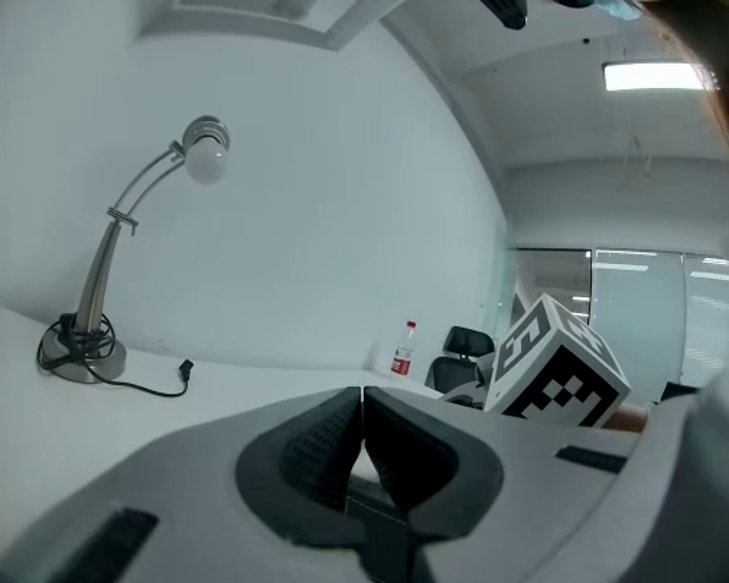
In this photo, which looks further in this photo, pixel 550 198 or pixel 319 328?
pixel 550 198

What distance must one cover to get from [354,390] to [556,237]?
9.675ft

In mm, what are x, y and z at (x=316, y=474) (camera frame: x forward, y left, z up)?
(67, 17, -68)

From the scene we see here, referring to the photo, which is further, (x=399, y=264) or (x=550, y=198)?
(x=550, y=198)

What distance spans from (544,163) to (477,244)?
79.27 inches

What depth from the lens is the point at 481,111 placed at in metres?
1.75

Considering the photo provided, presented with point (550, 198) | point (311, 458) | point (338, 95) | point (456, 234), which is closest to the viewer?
point (311, 458)

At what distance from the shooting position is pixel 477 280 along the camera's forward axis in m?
1.54

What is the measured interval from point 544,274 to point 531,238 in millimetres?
816

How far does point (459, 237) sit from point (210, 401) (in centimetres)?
138.2

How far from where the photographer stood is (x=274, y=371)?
52.8 centimetres

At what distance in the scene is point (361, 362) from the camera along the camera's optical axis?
2.645 feet

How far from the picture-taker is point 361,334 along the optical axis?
2.587 ft

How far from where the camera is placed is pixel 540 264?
2.42 metres

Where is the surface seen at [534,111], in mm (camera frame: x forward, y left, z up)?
(1505, -1782, 1838)

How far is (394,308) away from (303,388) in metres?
0.52

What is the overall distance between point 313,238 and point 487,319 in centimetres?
177.5

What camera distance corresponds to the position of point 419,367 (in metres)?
1.10

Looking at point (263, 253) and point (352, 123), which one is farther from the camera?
point (352, 123)

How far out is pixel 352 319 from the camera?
0.75 metres

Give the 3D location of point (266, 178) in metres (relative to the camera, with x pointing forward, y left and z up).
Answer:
(0.497, 0.255, 0.294)

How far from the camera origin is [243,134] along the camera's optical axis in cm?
43.6

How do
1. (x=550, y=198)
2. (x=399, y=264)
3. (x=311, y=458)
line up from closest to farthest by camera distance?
(x=311, y=458) < (x=399, y=264) < (x=550, y=198)
